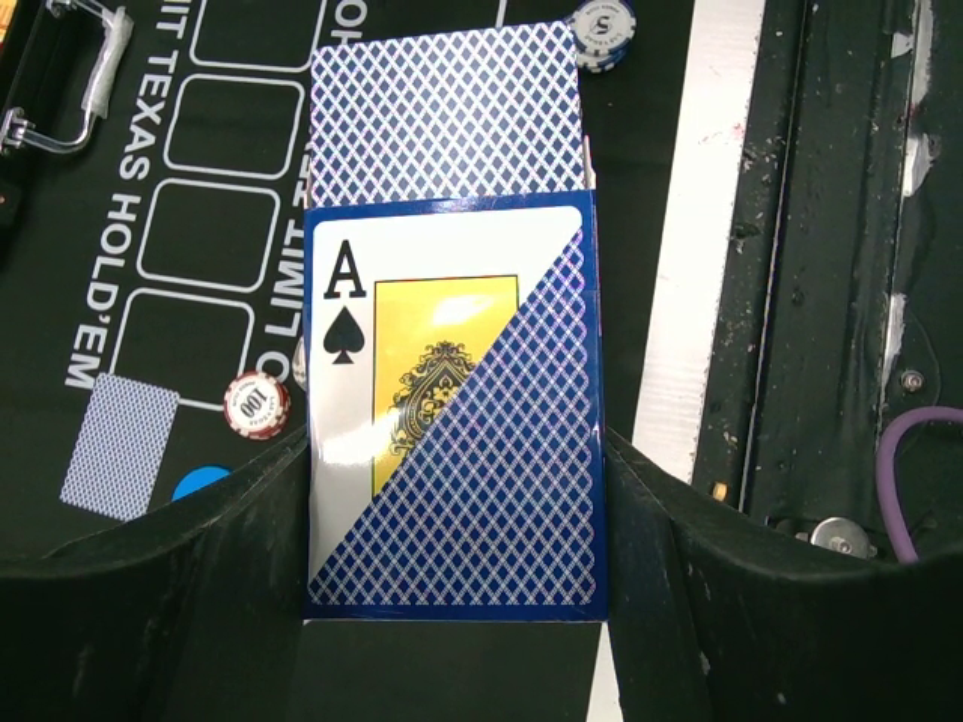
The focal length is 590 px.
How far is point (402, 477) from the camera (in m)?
0.121
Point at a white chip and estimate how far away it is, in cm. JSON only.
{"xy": [604, 23], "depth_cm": 36.5}
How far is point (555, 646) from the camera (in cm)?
7.8
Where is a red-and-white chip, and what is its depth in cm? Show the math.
Pixel: (256, 397)
Edge pixels: (257, 372), (257, 439)
Apparent span = 439 - 372 = 67 px
Actual span ≈ 4.2 cm
Depth = focal length × actual span / apparent span = 590 × 4.2 / 67 = 37.0 cm
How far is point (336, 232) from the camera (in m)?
0.130
